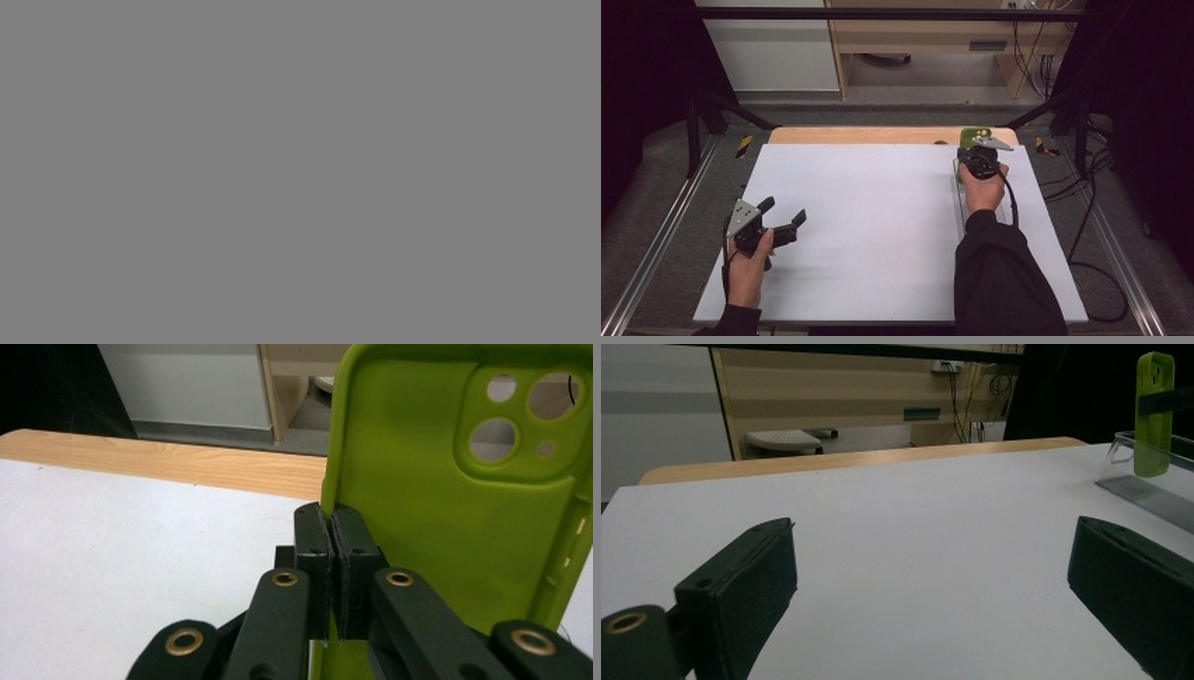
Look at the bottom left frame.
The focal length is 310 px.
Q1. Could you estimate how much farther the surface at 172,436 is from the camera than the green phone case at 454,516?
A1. Approximately 1546mm.

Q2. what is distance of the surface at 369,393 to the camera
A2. Approximately 91mm.

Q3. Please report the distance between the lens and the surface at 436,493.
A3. Approximately 100mm.

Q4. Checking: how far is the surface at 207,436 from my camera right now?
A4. Approximately 1593mm.

